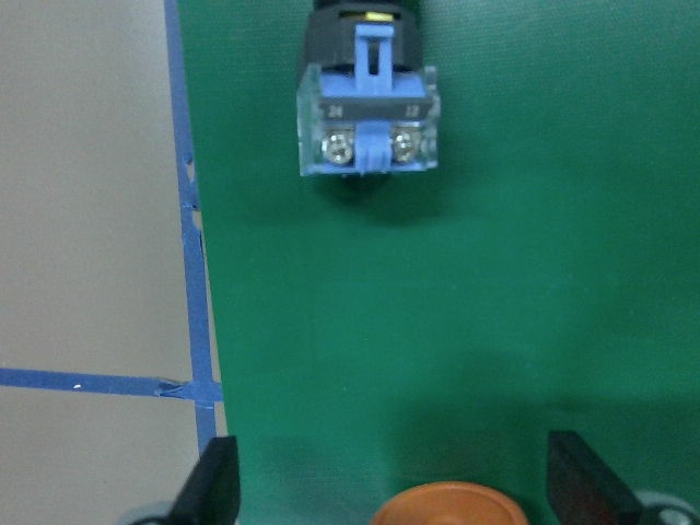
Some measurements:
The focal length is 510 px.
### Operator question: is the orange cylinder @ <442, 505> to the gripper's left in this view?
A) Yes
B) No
B

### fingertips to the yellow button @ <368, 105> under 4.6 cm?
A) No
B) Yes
A

